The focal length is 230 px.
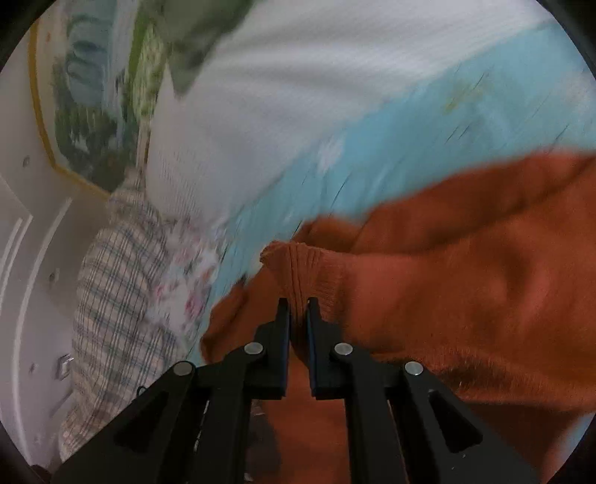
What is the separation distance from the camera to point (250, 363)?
2.83 inches

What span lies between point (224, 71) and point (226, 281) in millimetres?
530

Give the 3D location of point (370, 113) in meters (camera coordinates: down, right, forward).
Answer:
(-0.210, 0.119, 0.308)

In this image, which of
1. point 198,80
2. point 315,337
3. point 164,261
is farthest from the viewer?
point 164,261

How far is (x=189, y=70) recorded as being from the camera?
269 millimetres

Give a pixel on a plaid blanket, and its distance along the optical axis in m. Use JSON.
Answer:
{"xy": [111, 298], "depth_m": 0.569}

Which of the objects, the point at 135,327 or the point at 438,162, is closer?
the point at 438,162

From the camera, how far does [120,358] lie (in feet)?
1.67

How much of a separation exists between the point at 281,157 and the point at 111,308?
710 millimetres

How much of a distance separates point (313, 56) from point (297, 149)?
187 millimetres

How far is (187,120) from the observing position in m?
0.37

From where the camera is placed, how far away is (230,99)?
32.5 cm

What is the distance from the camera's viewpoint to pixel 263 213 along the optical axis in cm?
54.7

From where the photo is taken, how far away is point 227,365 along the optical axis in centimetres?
6.9

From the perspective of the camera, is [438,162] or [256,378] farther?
[438,162]

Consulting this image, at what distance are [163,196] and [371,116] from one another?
2.067ft

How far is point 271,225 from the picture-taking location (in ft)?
1.64

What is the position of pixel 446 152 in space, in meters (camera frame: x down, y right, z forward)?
(-0.106, 0.170, 0.203)
